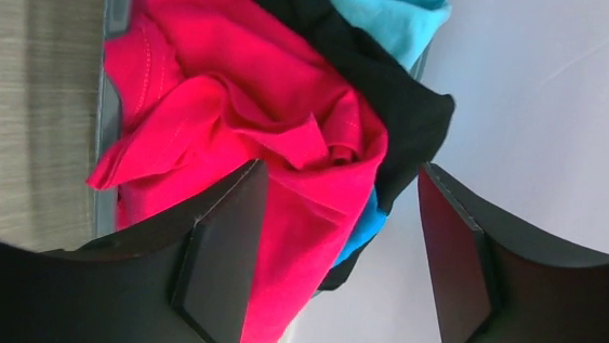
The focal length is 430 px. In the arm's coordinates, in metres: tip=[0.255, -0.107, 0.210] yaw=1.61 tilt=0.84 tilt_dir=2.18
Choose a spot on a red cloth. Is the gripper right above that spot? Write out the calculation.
Red cloth: at (222, 88)
Where the gripper would land: (221, 91)
Gap right in the picture ≈ 0.002 m
Gap up in the picture ≈ 0.001 m
Picture right, in the arm's axes = (cos(yaw), sin(yaw)) = (cos(1.61), sin(1.61)) = (-0.039, 0.999)
Picture up, in the arm's axes = (-sin(yaw), cos(yaw)) = (-0.999, -0.039)
Move = gap right × picture right + gap up × picture up = 0.002 × (-0.039, 0.999) + 0.001 × (-0.999, -0.039) = (-0.001, 0.002) m
Goal = tip + move = (0.255, -0.107) + (-0.001, 0.002) = (0.254, -0.105) m
Length of the move = √((-0.001)² + 0.002²) = 0.002 m
Lined up (within 0.02 m)? 0.002 < 0.02, so yes
